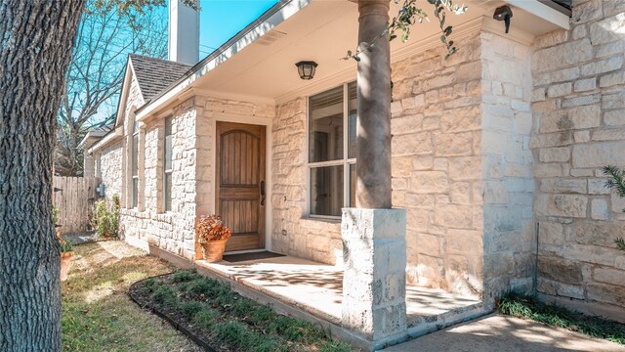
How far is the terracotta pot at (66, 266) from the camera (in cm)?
477.0
